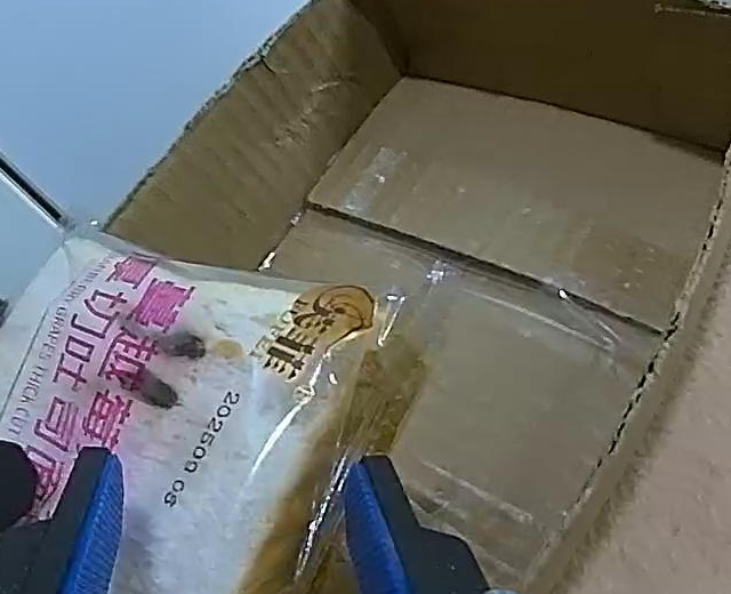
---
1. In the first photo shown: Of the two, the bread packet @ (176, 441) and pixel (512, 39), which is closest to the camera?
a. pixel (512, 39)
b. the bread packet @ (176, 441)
b.
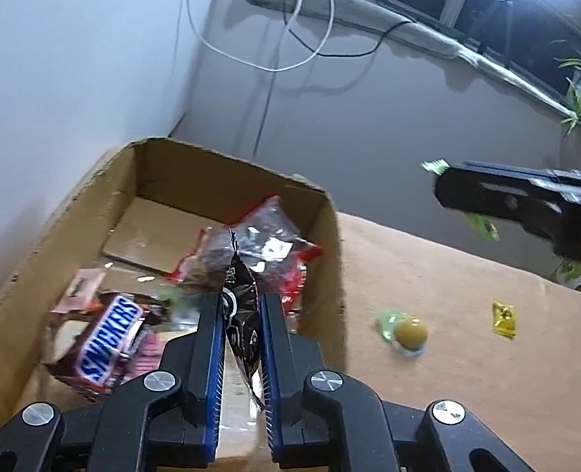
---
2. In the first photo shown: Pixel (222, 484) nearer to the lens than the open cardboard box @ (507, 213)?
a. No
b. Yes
b.
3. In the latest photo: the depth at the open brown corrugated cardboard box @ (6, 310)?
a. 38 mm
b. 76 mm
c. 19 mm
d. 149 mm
d.
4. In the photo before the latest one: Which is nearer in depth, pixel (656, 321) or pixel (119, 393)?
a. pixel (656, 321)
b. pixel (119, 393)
b.
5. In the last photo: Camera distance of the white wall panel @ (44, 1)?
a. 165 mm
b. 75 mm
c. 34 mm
a.
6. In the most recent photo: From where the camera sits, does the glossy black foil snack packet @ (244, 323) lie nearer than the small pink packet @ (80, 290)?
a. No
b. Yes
b.
